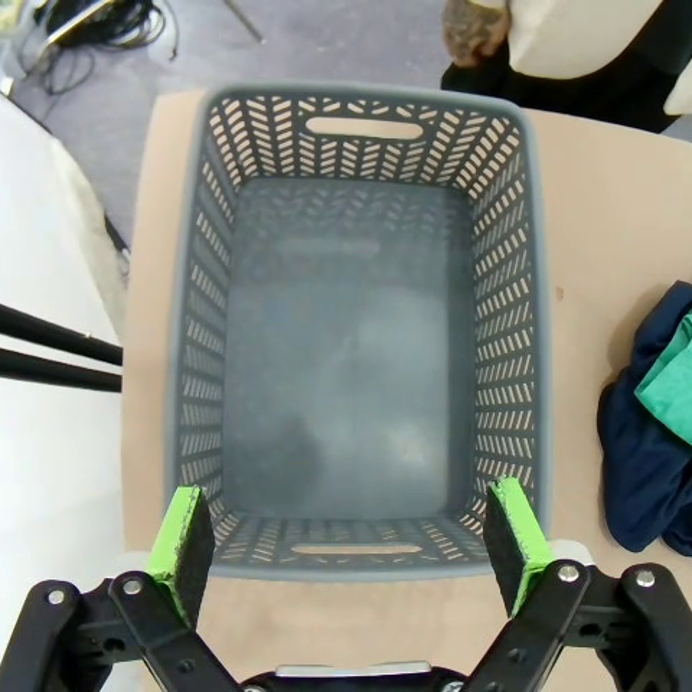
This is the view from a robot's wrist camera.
### 40 centimetres: is the grey basket wider than that?
A) Yes B) No
B)

### What's the z-distance of the navy cloth at pixel (669, 490) from the camera?
A) 39 centimetres B) 56 centimetres C) 79 centimetres
A)

